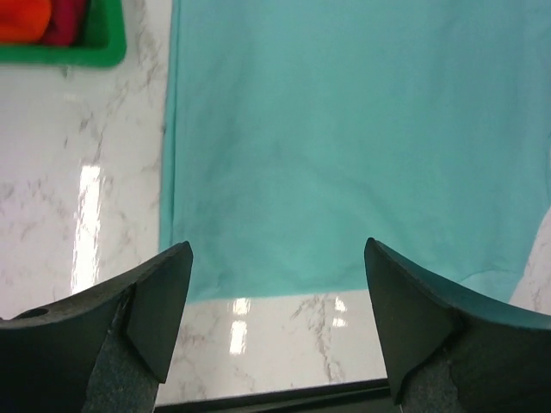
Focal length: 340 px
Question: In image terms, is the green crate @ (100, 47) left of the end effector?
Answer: Yep.

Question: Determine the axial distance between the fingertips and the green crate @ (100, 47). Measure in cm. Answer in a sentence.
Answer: The gripper's remaining advance to be level with the green crate @ (100, 47) is 17.1 centimeters.

